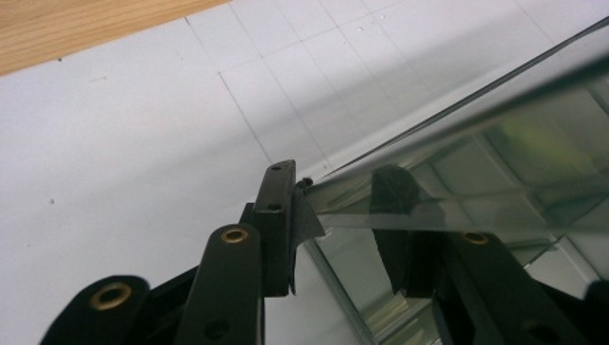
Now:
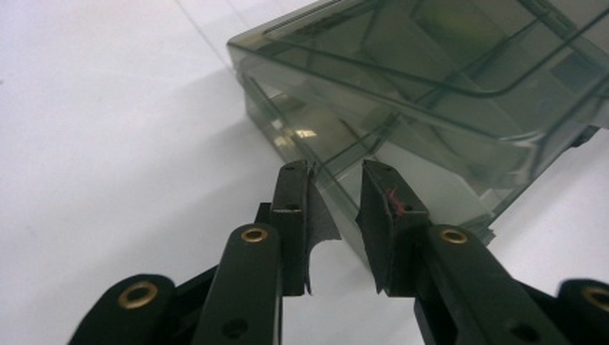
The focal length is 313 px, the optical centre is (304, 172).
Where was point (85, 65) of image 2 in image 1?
[136, 179]
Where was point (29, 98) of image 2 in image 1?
[79, 219]
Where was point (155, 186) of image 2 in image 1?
hidden
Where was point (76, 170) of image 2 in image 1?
hidden
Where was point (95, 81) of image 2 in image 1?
[146, 199]
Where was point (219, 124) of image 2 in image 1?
hidden
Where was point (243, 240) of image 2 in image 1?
on the gripper
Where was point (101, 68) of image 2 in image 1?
[152, 183]
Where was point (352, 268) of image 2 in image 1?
out of view
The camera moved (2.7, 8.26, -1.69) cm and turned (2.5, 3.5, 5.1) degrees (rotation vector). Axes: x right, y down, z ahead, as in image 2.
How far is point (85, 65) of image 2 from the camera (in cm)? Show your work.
In image 1: (136, 179)
Lens distortion: small
Without the rotation = (136, 179) rotated by (-2.5, -3.5, -5.1) degrees = (112, 210)
Disparity in y = 210 − 65 = 145 px
Pixels from centre = 210 − 172 = 38 px
Depth = (focal length × move down − pixels from centre × move ahead) ÷ disparity = (313 × 8.26 − 38 × (-1.69)) ÷ 145 = (2585.38 − (-64.22)) ÷ 145 = 2649.6 ÷ 145 = 18.3 cm
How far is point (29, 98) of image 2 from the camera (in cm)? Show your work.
In image 1: (79, 219)
Lens distortion: small
Without the rotation = (79, 219) rotated by (-2.5, -3.5, -5.1) degrees = (52, 258)
Disparity in y = 258 − 98 = 160 px
Pixels from centre = 258 − 172 = 86 px
Depth = (focal length × move down − pixels from centre × move ahead) ÷ disparity = (313 × 8.26 − 86 × (-1.69)) ÷ 160 = (2585.38 − (-145.34)) ÷ 160 = 2730.72 ÷ 160 = 17.1 cm
